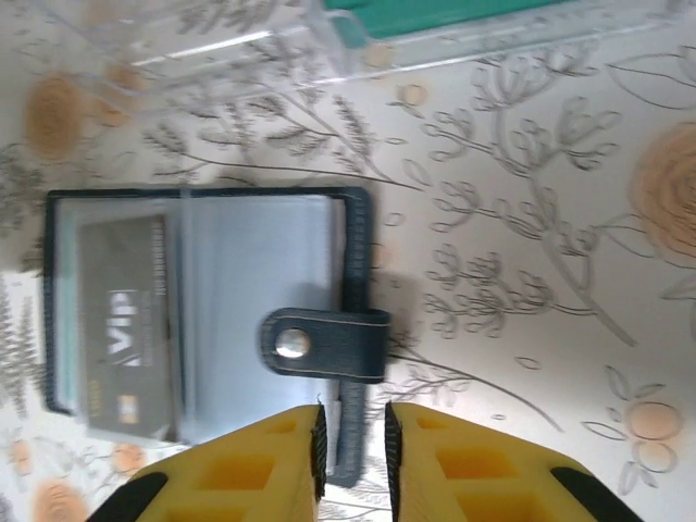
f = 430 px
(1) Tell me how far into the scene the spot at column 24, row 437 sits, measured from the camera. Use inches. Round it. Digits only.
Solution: 8
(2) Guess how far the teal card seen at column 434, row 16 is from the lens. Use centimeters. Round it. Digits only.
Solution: 13
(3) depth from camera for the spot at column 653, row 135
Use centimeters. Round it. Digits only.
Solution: 12
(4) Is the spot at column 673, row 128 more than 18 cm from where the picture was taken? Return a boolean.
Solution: false
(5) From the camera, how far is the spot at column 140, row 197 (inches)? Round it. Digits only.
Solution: 7
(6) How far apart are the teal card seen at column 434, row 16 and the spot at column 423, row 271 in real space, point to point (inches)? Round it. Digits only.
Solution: 3
